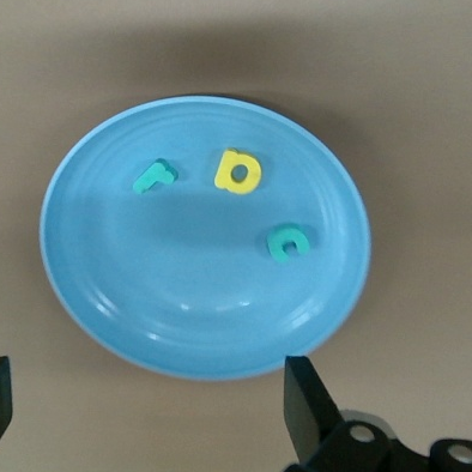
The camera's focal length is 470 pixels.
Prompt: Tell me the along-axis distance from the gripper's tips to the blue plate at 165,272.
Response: 0.143 metres

